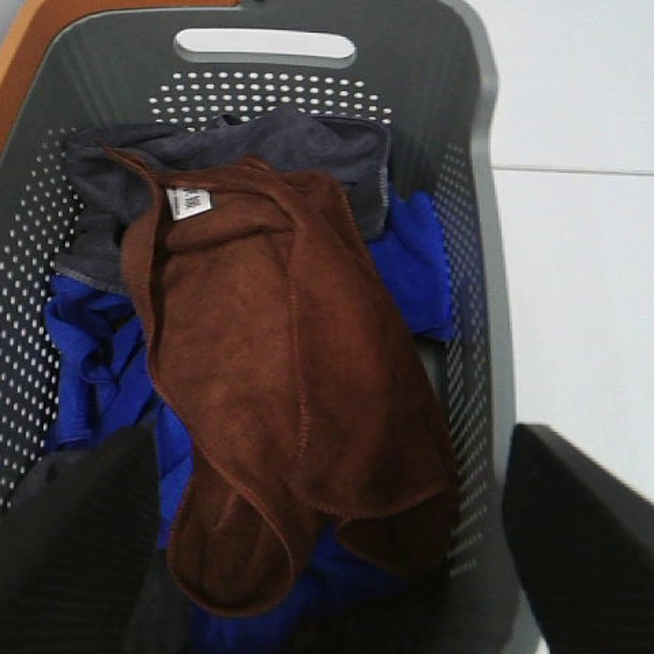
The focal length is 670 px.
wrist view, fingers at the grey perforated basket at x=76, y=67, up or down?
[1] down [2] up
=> [2]
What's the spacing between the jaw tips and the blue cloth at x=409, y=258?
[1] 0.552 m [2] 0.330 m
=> [2]
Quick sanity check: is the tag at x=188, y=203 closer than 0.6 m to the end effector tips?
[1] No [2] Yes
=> [2]
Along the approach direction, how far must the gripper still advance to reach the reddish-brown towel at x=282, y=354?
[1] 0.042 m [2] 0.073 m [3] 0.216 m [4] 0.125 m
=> [3]
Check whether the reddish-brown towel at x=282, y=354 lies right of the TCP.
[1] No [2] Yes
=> [1]
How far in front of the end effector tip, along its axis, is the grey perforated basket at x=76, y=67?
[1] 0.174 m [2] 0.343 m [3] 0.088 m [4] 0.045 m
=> [2]
